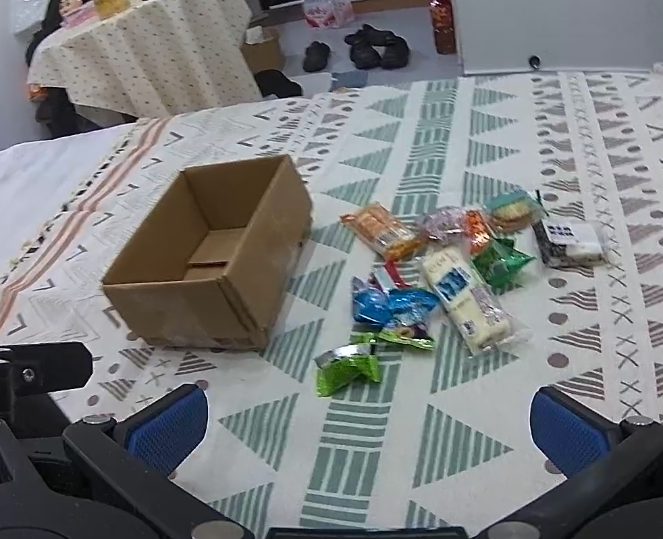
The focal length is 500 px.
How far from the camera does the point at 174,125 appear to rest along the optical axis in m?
0.95

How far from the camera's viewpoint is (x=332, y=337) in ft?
1.50

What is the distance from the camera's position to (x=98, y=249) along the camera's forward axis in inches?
27.47

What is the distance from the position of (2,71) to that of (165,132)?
1.18m

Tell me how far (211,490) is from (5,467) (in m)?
0.35

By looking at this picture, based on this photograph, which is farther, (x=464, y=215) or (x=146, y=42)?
(x=146, y=42)

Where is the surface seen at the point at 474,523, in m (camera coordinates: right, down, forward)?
(0.096, 0.176, 0.306)

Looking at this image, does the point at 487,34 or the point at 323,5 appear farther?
the point at 323,5

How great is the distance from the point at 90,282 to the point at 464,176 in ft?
1.67

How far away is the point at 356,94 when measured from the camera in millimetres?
848

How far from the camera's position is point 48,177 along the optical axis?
975mm

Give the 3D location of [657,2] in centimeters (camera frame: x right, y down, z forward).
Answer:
(107.6, -90.4, 124.9)

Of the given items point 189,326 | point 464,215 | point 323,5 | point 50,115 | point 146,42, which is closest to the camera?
point 189,326

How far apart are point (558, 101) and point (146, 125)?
807 mm

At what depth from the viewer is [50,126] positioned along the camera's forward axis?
1.63 meters

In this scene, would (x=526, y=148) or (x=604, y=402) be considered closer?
(x=604, y=402)

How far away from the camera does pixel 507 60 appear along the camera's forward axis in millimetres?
1645

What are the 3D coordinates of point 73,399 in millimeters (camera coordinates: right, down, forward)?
(-276, 137, 473)

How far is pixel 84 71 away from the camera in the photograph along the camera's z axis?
40.22 inches

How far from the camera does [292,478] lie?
0.38 meters

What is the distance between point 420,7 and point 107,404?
2.73 m

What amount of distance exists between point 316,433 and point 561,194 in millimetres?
370

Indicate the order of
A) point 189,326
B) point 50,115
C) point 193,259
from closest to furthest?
point 189,326 < point 193,259 < point 50,115
